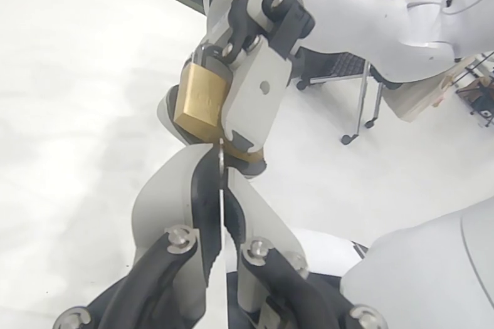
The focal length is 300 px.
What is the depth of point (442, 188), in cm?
248.5
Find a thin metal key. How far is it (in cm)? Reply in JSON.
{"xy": [222, 159], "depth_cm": 12.7}
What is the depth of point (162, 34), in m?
0.501
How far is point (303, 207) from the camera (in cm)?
141.1
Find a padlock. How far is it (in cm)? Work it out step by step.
Location: (202, 98)
Endpoints: (196, 137), (206, 68)
Apparent size = √((206 - 196)² + (137 - 68)²) = 70 px
Physical size ≈ 3.1 cm
Distance from the camera = focal length × physical size / apparent size = 300 × 3.1 / 70 = 13.3 cm
